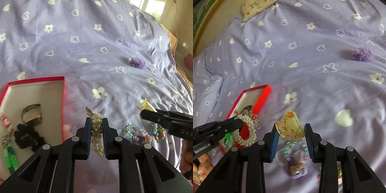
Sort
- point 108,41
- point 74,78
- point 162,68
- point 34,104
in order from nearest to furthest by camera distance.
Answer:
point 34,104, point 74,78, point 108,41, point 162,68

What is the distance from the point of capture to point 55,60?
309mm

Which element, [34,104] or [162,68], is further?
[162,68]

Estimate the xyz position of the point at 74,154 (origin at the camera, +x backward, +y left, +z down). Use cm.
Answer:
(-6.4, 1.8, 4.6)

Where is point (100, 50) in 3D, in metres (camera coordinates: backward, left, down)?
(-0.408, -0.017, -0.212)

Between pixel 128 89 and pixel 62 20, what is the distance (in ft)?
1.385

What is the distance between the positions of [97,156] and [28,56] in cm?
41.9

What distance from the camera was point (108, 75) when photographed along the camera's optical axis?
0.313 metres

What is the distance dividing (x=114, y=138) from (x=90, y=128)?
0.102ft

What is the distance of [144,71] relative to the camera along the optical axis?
1.298 feet

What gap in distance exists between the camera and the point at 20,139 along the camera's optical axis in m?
0.137

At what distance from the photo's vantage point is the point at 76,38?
0.385 metres

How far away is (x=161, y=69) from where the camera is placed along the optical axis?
55.1cm

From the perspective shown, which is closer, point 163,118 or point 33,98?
point 163,118

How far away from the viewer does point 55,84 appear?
25.6cm

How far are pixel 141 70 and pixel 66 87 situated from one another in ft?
1.075

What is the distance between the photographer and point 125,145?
68 mm

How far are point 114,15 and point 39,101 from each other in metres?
0.534

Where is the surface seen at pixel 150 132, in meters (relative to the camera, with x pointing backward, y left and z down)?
(-0.212, -0.143, 0.095)

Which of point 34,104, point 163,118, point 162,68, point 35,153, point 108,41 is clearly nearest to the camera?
point 35,153

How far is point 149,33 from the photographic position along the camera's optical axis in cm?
46.6

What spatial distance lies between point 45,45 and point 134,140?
46.5cm

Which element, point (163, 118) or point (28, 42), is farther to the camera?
point (28, 42)
